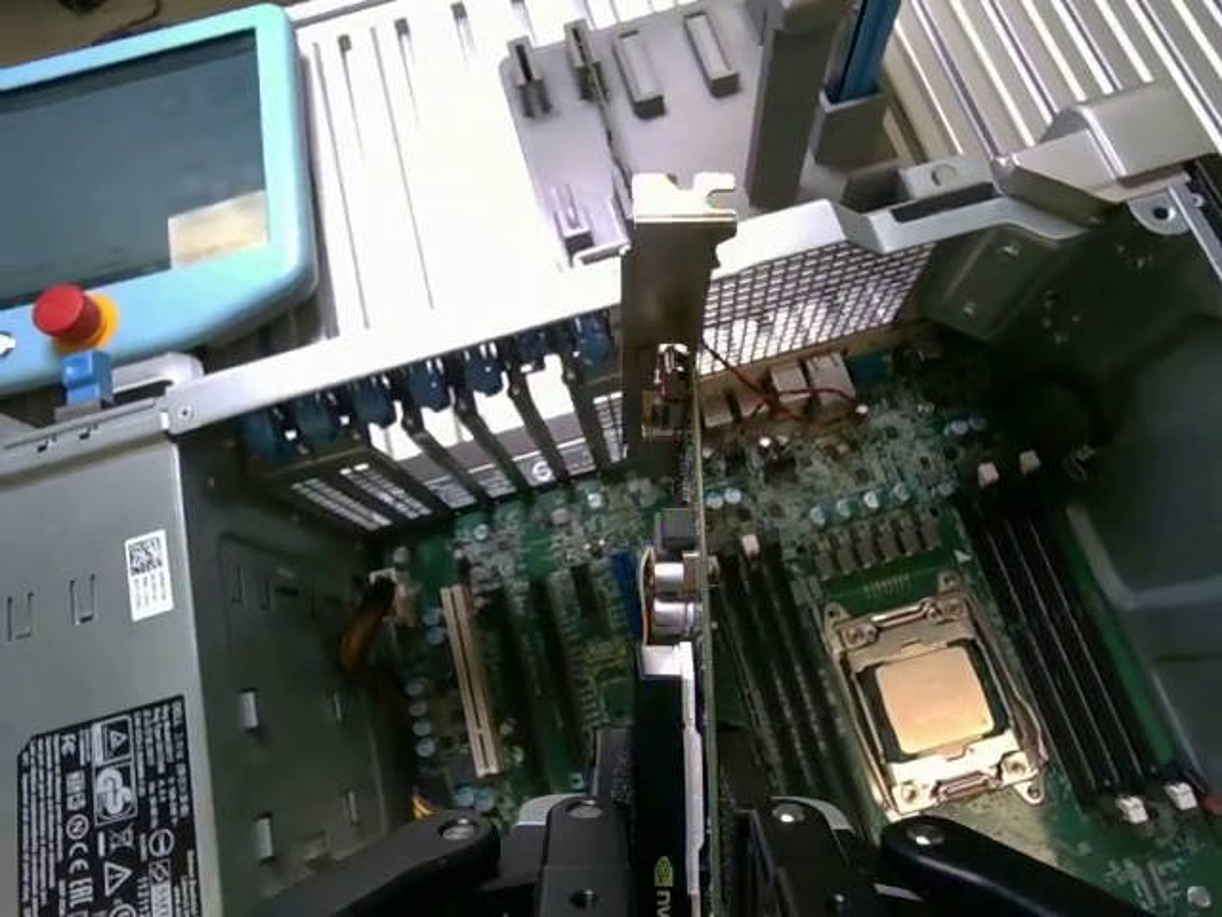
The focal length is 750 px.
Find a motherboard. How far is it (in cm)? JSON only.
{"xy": [923, 658], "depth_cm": 33.4}
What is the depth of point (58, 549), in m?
0.232
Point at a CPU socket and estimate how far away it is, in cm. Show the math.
Position in the image: (940, 707)
Endpoints: (909, 606), (966, 796)
Size in the image = √((966 − 909)² + (796 − 606)²) = 198 px
Actual size ≈ 8.3 cm
Distance = focal length × actual size ÷ size in the image = 750 × 8.3 ÷ 198 = 31.4 cm
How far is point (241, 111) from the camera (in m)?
0.450
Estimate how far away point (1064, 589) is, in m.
0.339
